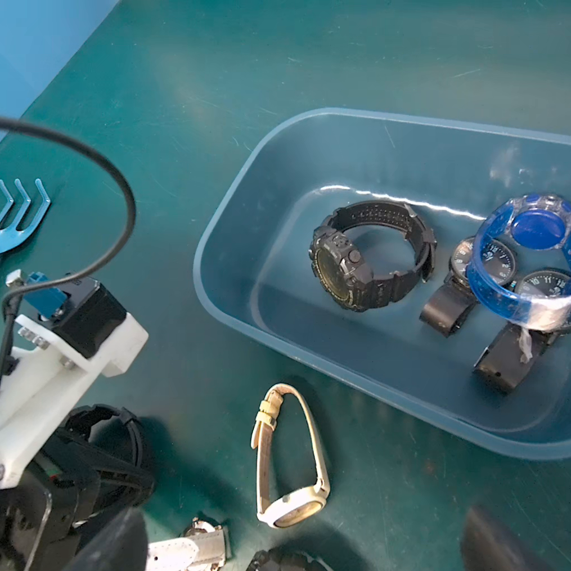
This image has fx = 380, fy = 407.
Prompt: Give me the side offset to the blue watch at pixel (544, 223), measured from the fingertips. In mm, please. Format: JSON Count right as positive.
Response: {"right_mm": 151}

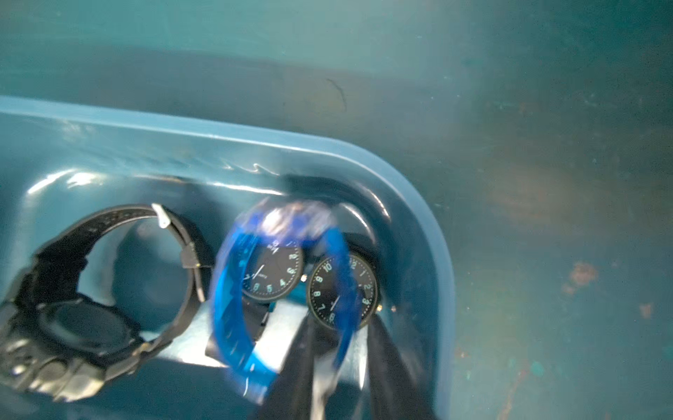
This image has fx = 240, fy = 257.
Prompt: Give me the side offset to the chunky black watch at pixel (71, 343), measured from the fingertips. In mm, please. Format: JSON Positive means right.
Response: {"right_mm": -116}

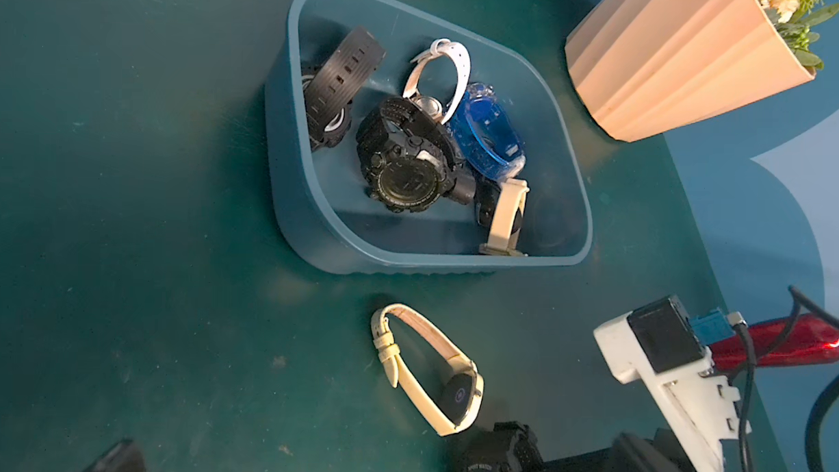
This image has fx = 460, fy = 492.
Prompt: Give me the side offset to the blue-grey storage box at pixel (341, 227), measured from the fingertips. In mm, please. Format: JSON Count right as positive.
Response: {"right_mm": -17}

